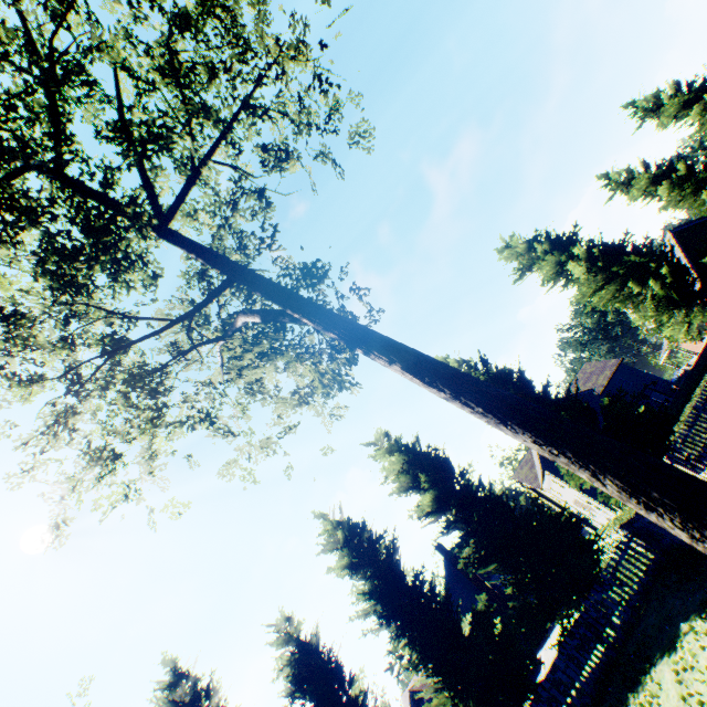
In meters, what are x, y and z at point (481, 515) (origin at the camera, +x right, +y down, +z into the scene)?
(5.53, 7.01, 15.32)

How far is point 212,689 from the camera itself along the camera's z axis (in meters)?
17.1

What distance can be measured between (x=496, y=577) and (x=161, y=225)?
49.7 m

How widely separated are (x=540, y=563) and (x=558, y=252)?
56.6 feet

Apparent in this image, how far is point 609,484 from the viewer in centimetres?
444

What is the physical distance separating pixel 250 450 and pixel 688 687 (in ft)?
33.0

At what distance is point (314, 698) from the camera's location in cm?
1438

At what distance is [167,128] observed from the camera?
28.5ft

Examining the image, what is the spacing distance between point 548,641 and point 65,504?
35.3 m

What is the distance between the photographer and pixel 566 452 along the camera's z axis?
4773mm

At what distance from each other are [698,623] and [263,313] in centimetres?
1219

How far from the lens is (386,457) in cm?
1939

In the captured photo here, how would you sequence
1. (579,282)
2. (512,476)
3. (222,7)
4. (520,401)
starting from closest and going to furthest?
(520,401), (222,7), (579,282), (512,476)

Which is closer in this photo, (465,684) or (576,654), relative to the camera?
(576,654)

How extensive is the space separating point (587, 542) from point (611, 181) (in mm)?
22768

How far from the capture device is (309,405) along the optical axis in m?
14.9

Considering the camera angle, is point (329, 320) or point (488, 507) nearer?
point (329, 320)

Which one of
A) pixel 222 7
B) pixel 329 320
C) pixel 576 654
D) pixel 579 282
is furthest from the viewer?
pixel 579 282

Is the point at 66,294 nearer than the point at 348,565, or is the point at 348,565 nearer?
the point at 66,294

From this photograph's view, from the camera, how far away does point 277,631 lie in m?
17.2

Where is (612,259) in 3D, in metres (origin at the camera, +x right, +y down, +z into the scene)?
(14.66, -5.34, 20.00)

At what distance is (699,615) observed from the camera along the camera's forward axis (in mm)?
7578

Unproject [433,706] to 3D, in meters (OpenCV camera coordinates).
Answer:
(3.21, 14.13, 14.15)
